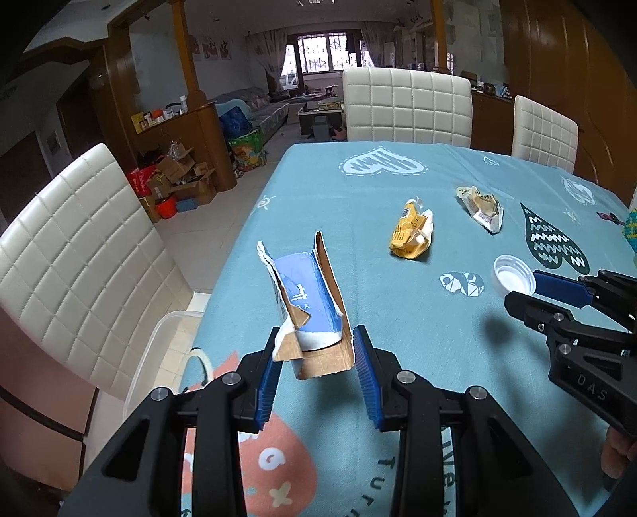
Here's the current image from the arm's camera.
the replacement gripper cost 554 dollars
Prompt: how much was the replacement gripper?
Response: 554 dollars

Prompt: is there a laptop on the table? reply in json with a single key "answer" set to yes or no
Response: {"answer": "no"}

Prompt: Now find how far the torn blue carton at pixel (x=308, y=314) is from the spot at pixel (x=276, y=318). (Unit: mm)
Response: about 105mm

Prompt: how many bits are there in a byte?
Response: eight bits

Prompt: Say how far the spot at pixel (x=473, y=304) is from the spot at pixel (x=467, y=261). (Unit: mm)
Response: about 59mm

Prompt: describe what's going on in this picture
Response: black gripper arms reach over a cloth-covered dining table with a torn carton, crumpled wrappers and a small round plastic piece on it, with padded chairs around it and a living area behind.

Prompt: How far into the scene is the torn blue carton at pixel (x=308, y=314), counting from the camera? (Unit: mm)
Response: about 118mm

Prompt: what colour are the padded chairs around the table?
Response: white or cream

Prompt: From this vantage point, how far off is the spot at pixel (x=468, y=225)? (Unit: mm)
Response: about 279mm

